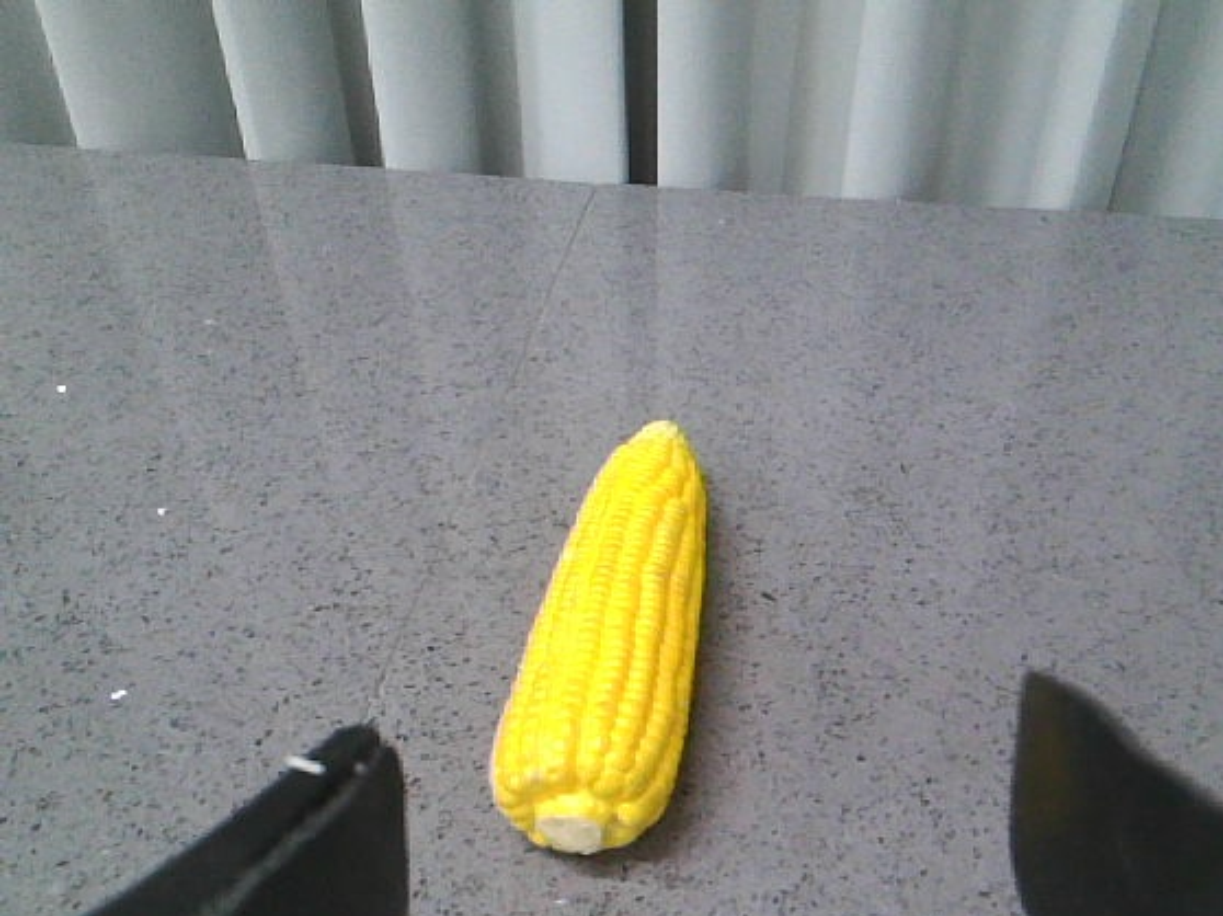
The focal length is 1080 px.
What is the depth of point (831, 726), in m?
0.338
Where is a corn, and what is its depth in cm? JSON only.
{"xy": [592, 733], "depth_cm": 27.9}
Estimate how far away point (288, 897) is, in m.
0.087
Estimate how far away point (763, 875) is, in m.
0.297
